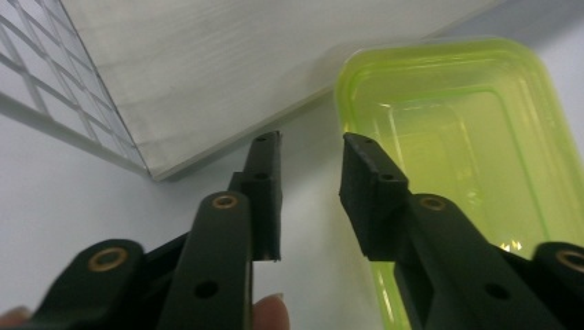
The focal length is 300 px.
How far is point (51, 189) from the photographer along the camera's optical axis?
0.159 m

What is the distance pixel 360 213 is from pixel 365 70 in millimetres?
113

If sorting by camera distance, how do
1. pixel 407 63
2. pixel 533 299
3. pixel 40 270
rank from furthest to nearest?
1. pixel 407 63
2. pixel 40 270
3. pixel 533 299

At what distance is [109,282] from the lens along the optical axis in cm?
5.2

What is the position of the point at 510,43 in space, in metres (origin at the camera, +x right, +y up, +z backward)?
(0.144, 0.081, -0.196)

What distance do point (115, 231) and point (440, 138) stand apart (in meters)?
0.198

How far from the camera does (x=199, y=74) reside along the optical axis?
0.166m

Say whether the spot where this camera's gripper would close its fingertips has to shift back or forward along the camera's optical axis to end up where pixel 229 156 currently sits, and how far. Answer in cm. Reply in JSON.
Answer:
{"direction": "forward", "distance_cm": 6.5}

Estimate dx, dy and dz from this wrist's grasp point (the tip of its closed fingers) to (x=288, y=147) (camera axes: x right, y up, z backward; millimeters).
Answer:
(-7, 6, -70)

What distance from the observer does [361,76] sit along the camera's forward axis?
0.179 meters

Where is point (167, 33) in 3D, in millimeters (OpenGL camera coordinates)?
(-71, 75, -170)

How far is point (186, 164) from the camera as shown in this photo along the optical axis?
0.524ft

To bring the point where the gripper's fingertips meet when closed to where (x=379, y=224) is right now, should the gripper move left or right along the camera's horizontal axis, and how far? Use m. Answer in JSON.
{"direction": "right", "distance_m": 0.020}

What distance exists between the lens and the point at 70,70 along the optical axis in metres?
0.174

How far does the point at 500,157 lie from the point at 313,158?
123 millimetres

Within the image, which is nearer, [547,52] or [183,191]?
[183,191]

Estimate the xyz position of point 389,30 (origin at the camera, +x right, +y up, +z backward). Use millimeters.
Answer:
(61, 84, -186)

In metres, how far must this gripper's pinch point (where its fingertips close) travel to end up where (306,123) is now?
0.078

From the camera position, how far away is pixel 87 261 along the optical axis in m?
0.057

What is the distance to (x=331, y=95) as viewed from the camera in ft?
0.617

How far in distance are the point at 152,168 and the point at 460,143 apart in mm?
184

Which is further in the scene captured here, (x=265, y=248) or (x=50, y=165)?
(x=50, y=165)

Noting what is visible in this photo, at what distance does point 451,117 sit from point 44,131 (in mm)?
205

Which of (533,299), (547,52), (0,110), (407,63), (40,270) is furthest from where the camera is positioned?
(547,52)

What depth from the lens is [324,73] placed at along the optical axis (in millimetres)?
175

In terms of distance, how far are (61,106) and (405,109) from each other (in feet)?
0.670
